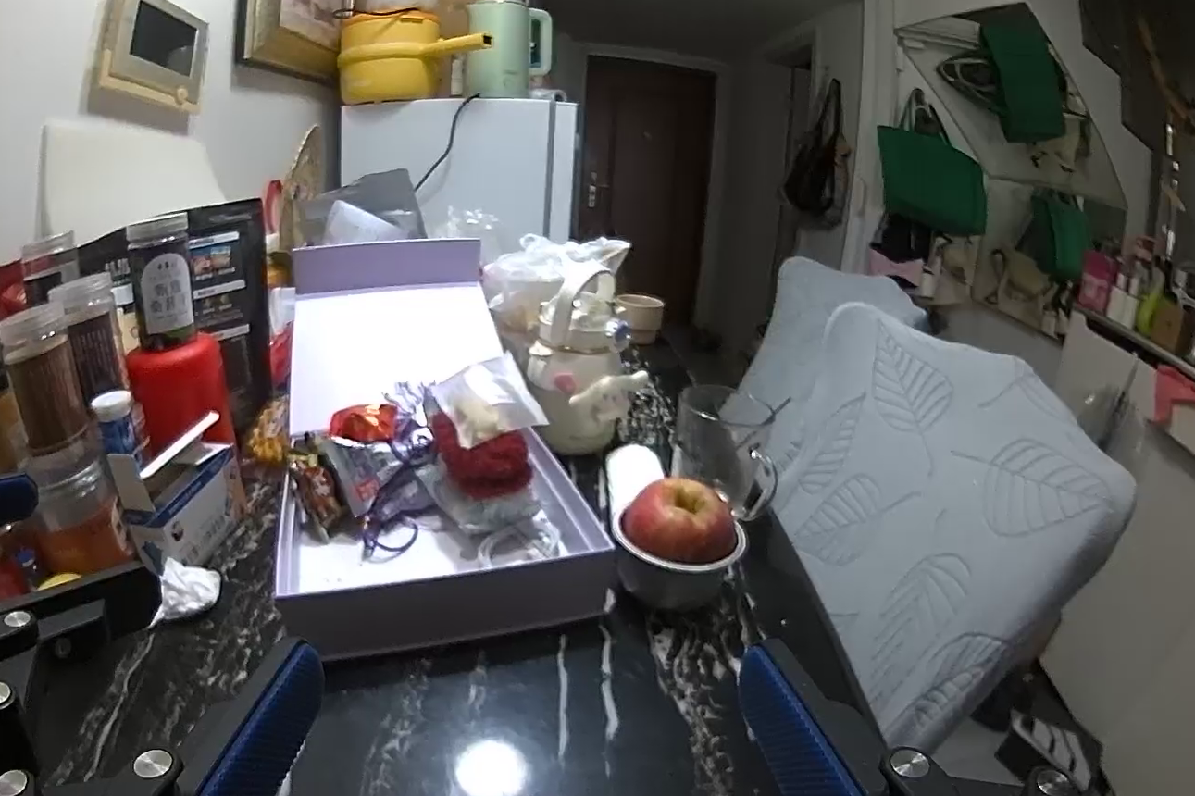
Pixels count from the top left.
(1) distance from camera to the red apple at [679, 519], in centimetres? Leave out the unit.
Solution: 36.3
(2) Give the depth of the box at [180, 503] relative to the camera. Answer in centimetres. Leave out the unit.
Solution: 37.4
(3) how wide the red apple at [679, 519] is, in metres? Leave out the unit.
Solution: 0.077
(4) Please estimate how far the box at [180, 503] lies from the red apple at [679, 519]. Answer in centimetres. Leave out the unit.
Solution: 36.2
